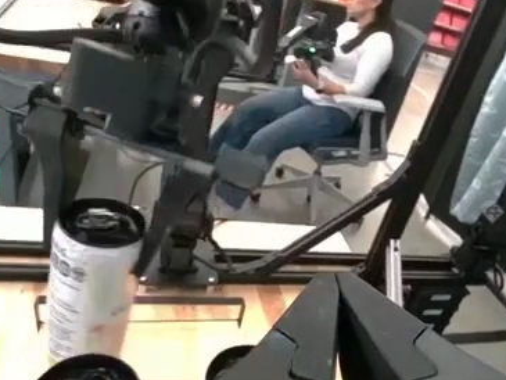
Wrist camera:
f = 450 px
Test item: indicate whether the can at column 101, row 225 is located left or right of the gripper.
Left.
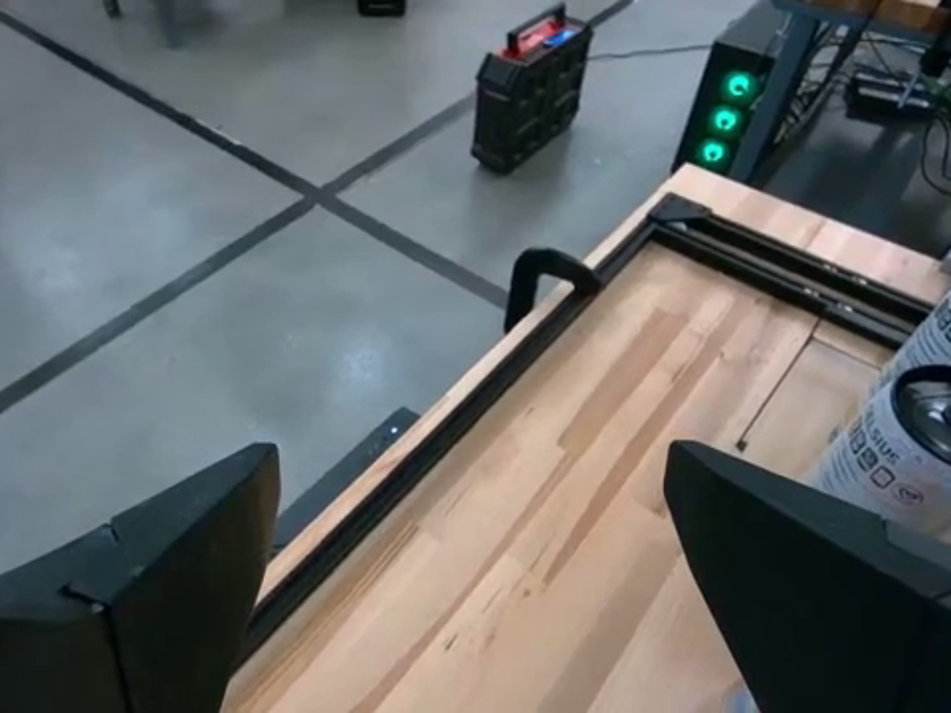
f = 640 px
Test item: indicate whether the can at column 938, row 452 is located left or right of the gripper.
Right.
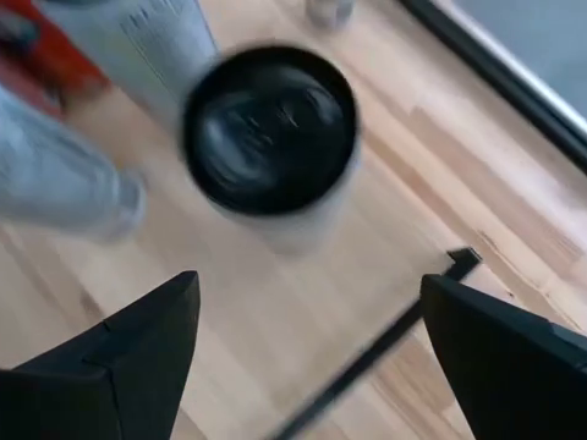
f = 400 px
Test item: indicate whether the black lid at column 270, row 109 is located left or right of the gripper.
Left.
